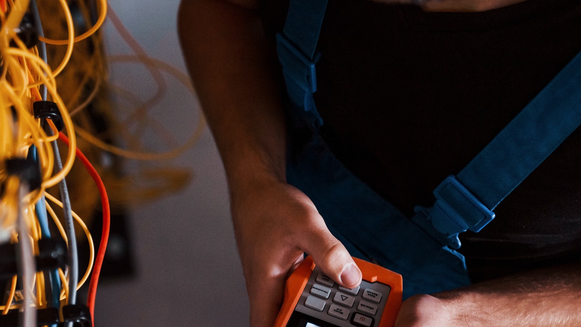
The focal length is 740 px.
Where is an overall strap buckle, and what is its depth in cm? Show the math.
Position in the image: (298, 75)
Endpoints: (281, 33), (318, 125)
Span in pixels = √((318 − 281)² + (125 − 33)²) = 99 px
Actual span ≈ 11.9 cm
Depth = focal length × actual span / span in pixels = 740 × 11.9 / 99 = 88.9 cm
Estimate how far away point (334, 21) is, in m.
0.866
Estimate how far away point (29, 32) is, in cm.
64.0
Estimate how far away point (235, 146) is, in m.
0.994
